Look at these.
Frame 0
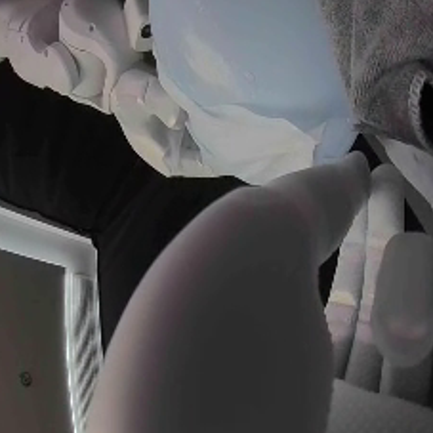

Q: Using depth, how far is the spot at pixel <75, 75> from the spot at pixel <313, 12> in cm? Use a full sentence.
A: The distance separating the spot at pixel <75, 75> and the spot at pixel <313, 12> is roughly 27.9 centimeters.
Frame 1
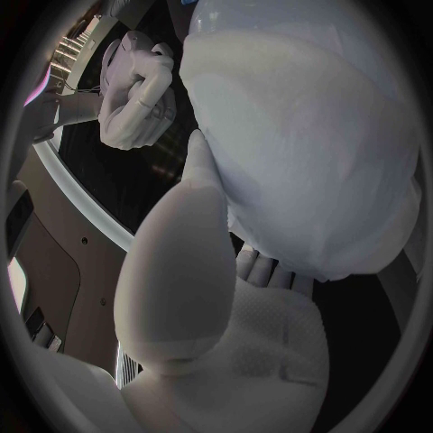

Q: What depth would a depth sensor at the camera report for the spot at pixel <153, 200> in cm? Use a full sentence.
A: The distance from the camera to the spot at pixel <153, 200> comes out to 126.5 centimeters.
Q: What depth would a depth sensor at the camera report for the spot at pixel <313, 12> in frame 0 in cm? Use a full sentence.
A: Seen from the camera, the spot at pixel <313, 12> in frame 0 lies at a depth of 12.0 centimeters.
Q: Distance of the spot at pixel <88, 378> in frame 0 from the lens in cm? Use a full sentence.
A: The spot at pixel <88, 378> in frame 0 is at a depth of 134.4 centimeters.
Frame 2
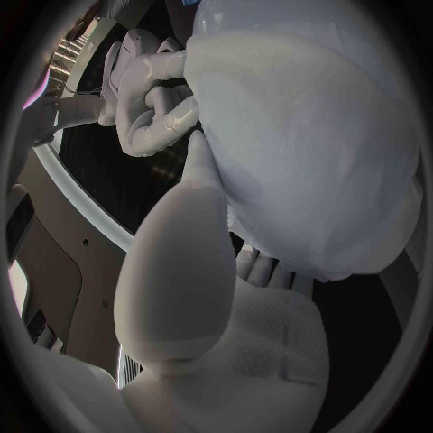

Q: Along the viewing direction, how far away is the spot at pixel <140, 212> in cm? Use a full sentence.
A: The photo places the spot at pixel <140, 212> at a depth of 133.8 centimeters.
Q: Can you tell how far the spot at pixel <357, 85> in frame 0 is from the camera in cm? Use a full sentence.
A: The spot at pixel <357, 85> in frame 0 sits 10.0 centimeters from the camera.
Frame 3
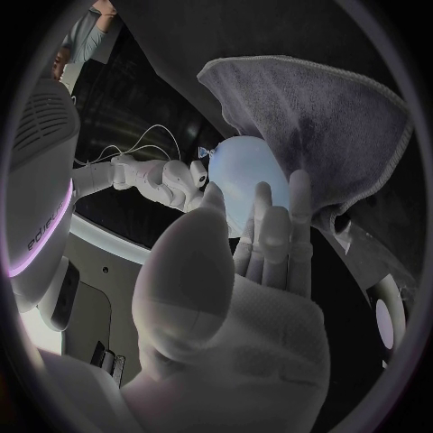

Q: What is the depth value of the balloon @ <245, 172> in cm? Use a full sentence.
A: The distance from the camera to the balloon @ <245, 172> is 16.4 centimeters.
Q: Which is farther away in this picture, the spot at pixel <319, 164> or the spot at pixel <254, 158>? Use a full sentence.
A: Between the spot at pixel <319, 164> and the spot at pixel <254, 158>, the one lying at greater depth is the spot at pixel <254, 158>.
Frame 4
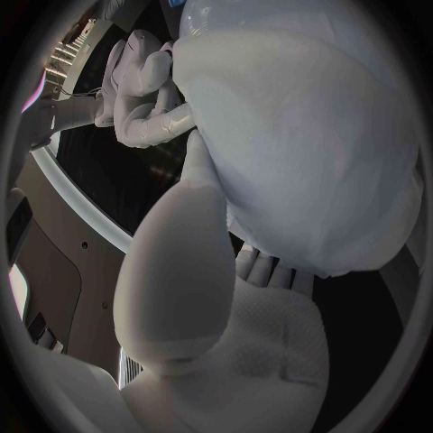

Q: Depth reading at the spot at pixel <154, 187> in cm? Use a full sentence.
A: The depth of the spot at pixel <154, 187> is 119.2 centimeters.
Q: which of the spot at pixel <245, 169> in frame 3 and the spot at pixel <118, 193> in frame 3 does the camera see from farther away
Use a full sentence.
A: Of the spot at pixel <245, 169> in frame 3 and the spot at pixel <118, 193> in frame 3, the camera is farther from the spot at pixel <118, 193> in frame 3.
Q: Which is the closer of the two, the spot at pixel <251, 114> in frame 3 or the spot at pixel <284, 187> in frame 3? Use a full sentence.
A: Comparing the spot at pixel <251, 114> in frame 3 and the spot at pixel <284, 187> in frame 3, the smaller distance from the camera belongs to the spot at pixel <251, 114> in frame 3.
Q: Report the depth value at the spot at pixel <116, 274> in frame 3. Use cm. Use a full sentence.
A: The distance from the camera to the spot at pixel <116, 274> in frame 3 is 113.7 centimeters.
